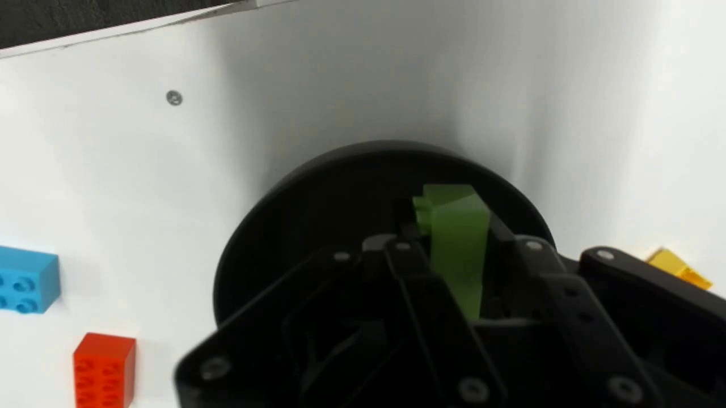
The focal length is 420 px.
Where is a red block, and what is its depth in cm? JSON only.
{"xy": [104, 356], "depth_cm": 27.2}
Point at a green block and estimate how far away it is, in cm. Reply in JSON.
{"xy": [452, 211], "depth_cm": 14.2}
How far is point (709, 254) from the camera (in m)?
0.290
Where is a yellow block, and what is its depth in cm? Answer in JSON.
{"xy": [664, 259], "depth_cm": 28.4}
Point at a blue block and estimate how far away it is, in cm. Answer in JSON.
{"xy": [29, 268], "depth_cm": 24.2}
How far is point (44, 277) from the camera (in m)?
0.246
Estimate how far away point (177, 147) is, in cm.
23.2
